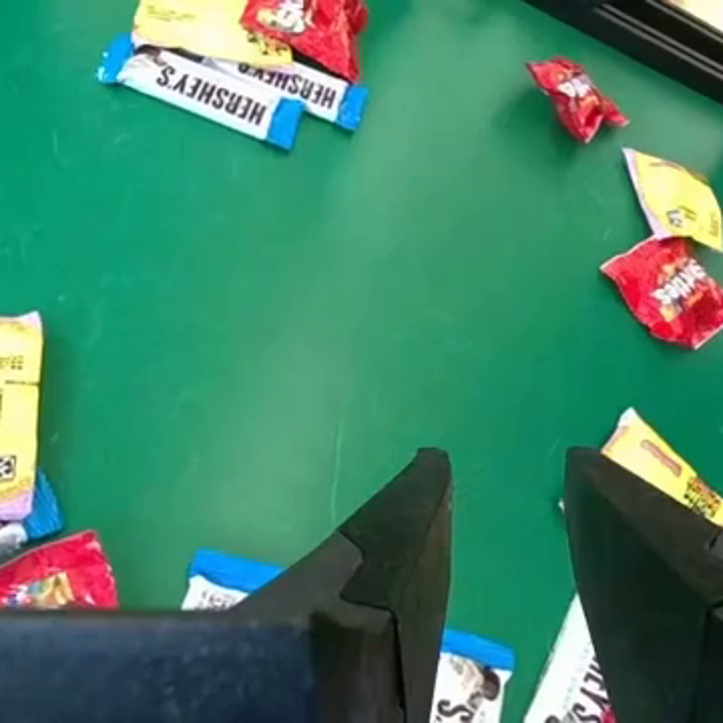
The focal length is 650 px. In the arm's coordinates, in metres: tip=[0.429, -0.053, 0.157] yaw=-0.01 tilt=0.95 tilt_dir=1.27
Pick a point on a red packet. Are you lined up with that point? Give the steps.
Red packet: at (57, 575)
Going straight down, the gripper lands at: (319, 630)
Error right in the image ≈ -0.087 m
Error up in the image ≈ 0.008 m
Image right, in the arm's axes = (cos(yaw), sin(yaw)) = (cos(-0.01), sin(-0.01)) = (1.000, -0.010)
Image up, in the arm's axes = (-sin(yaw), cos(yaw)) = (0.010, 1.000)
Move = error right × image right + error up × image up = -0.087 × (1.000, -0.010) + 0.008 × (0.010, 1.000) = (-0.087, 0.009) m
Target = tip + move = (0.429, -0.053) + (-0.087, 0.009) = (0.342, -0.044) m
Distance to move = √((-0.087)² + 0.009²) = 0.087 m
Lined up (within 0.02 m)? 0.087 ≥ 0.02, so no
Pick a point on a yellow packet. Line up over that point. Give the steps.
Yellow packet: at (677, 197)
Going straight down, the gripper lands at: (319, 630)
Error right in the image ≈ 0.202 m
Error up in the image ≈ 0.277 m
Image right, in the arm's axes = (cos(yaw), sin(yaw)) = (cos(-0.01), sin(-0.01)) = (1.000, -0.010)
Image up, in the arm's axes = (-sin(yaw), cos(yaw)) = (0.010, 1.000)
Move = error right × image right + error up × image up = 0.202 × (1.000, -0.010) + 0.277 × (0.010, 1.000) = (0.205, 0.275) m
Target = tip + move = (0.429, -0.053) + (0.205, 0.275) = (0.634, 0.222) m
Distance to move = √(0.205² + 0.275²) = 0.343 m
Already lined up (within 0.02 m)? 0.343 ≥ 0.02, so no
